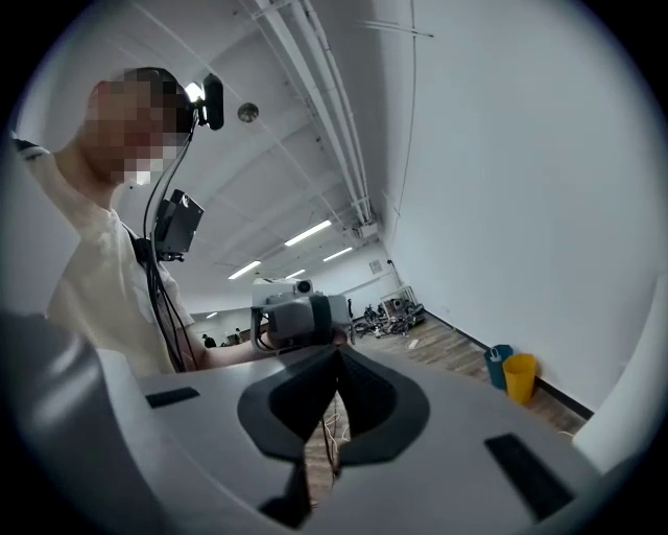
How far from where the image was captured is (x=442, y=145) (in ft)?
2.844

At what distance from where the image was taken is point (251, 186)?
280.7 cm

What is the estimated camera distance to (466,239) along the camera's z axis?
1.168 m

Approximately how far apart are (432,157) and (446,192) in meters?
0.334

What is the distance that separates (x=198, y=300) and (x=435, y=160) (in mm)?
6335

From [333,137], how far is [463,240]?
1794 mm

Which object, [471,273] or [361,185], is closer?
[471,273]

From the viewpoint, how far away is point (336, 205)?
432.0cm

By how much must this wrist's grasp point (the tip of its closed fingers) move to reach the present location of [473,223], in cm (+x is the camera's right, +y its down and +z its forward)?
(108.9, -41.7, 87.2)

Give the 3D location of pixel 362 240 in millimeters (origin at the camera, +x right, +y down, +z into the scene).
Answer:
(1033, -1084, 5890)

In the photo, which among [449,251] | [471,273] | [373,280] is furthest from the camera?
[373,280]

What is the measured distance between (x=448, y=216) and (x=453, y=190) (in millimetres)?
323

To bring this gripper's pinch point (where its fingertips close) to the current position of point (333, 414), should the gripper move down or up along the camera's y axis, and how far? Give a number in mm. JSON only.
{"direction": "down", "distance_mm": 1568}

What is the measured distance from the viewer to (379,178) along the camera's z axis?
2.798 meters

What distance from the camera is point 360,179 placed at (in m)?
2.452

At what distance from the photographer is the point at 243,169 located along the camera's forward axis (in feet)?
7.870

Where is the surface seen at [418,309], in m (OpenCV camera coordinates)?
(2.347, 1.154, 4.117)

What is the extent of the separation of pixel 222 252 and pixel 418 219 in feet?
16.494

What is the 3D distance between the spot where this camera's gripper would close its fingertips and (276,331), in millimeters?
58

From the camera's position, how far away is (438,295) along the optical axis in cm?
247.9

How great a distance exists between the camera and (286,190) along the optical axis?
329.2 centimetres

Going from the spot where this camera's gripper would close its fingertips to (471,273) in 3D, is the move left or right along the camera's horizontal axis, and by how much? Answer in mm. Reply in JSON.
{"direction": "right", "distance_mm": 1344}

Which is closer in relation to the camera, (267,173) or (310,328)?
(310,328)

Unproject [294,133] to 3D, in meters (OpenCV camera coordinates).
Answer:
(-0.699, -2.337, 2.164)

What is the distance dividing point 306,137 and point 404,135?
1.913 metres

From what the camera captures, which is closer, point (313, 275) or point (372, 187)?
point (372, 187)

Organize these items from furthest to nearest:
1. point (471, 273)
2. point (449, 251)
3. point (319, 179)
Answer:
point (319, 179) → point (449, 251) → point (471, 273)
